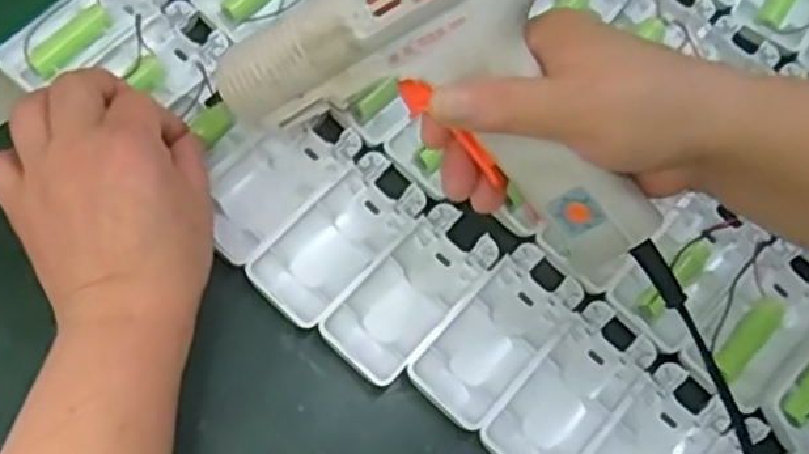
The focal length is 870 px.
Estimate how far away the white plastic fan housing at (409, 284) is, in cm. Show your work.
Edge pixels: (489, 234), (355, 369)
Actual size ≈ 9.4 cm
Size in the image = √((489 − 355)² + (369 − 234)²) = 190 px
Depth = focal length × actual size / size in the image = 870 × 9.4 / 190 = 43.0 cm
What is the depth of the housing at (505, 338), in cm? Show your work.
Edge pixels: (574, 281), (452, 420)
Actual size ≈ 9.2 cm
Size in the image = √((574 − 452)² + (420 − 281)²) = 185 px
Depth = focal length × actual size / size in the image = 870 × 9.2 / 185 = 43.3 cm
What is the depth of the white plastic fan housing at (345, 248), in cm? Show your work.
Edge pixels: (296, 324), (420, 203)
Actual size ≈ 8.7 cm
Size in the image = √((420 − 296)² + (324 − 203)²) = 173 px
Depth = focal length × actual size / size in the image = 870 × 8.7 / 173 = 43.8 cm
